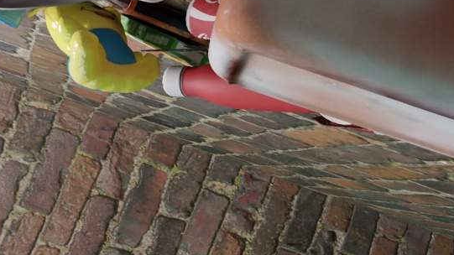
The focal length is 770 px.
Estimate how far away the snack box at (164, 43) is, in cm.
115.5
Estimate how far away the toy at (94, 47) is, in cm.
104.3
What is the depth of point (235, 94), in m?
0.992
